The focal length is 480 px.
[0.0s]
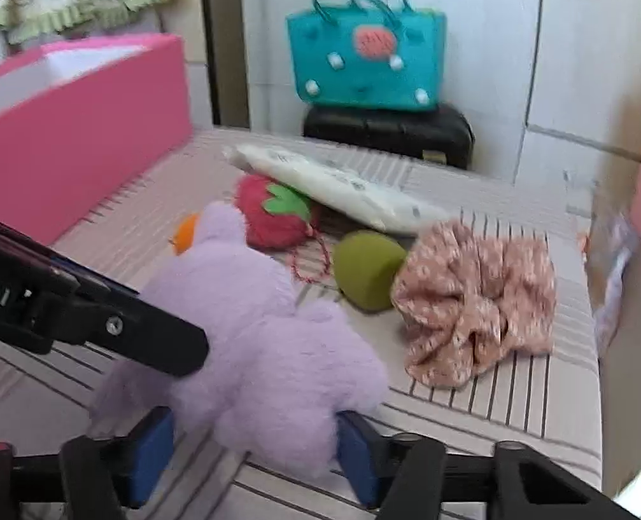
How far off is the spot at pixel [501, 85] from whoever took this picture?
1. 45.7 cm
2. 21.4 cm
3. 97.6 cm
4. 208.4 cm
3
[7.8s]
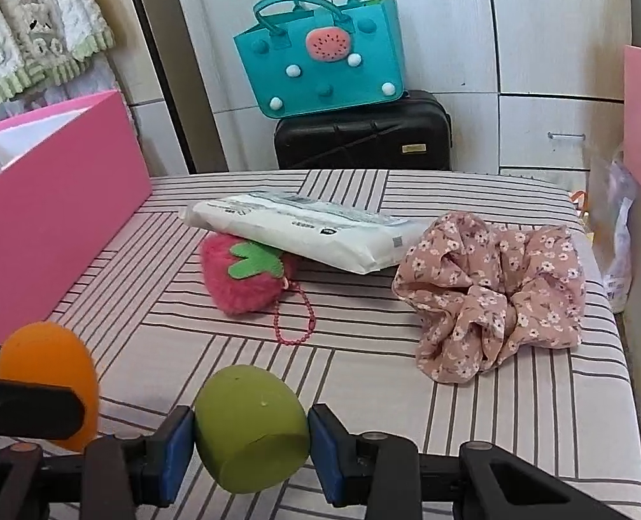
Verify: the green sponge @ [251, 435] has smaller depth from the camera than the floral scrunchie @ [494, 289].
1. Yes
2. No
1
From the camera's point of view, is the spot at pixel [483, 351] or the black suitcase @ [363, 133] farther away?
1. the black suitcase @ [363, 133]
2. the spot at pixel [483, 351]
1
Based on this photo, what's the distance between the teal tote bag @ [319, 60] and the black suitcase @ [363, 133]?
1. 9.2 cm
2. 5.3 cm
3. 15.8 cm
3
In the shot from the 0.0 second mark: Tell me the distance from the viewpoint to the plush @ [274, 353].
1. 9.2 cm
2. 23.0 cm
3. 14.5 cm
3
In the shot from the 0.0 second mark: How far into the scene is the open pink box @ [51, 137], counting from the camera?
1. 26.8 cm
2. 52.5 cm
1
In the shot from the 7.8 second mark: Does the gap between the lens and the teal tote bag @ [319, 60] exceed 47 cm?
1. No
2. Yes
2
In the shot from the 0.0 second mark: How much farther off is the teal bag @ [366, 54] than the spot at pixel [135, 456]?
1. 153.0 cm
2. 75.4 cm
2
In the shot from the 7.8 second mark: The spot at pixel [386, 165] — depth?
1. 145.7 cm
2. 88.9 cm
2
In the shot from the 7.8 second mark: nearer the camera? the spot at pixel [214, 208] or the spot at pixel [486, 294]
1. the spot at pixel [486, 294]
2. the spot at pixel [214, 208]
1
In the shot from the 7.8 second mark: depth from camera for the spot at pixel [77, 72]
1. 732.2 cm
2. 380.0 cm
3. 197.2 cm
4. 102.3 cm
4
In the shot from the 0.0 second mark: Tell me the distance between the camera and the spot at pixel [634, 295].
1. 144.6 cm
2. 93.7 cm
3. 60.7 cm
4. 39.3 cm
2
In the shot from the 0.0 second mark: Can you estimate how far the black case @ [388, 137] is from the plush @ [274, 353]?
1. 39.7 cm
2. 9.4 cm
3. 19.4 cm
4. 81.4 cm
4
